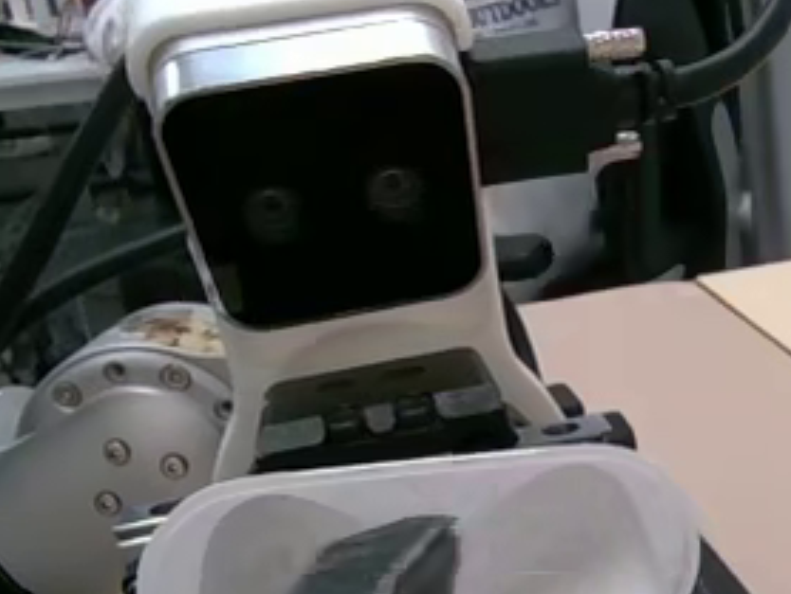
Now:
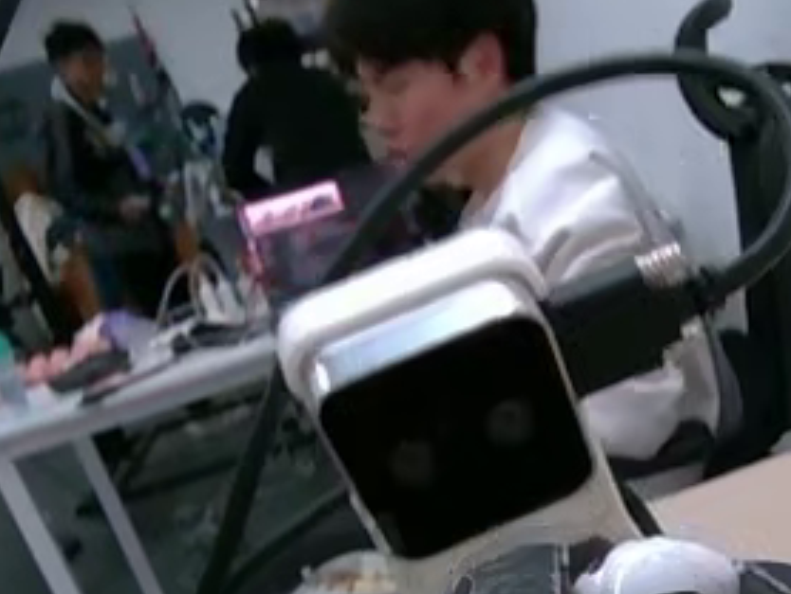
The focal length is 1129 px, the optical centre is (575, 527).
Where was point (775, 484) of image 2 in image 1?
[626, 314]
